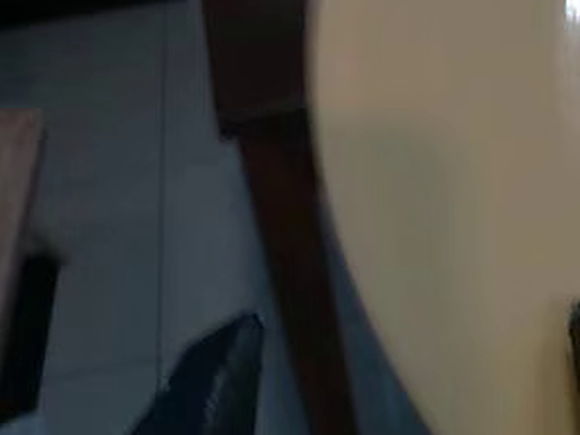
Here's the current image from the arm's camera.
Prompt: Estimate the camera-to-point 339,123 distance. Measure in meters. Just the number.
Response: 0.121

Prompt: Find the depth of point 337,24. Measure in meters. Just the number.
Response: 0.124

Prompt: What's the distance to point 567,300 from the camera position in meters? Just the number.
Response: 0.106

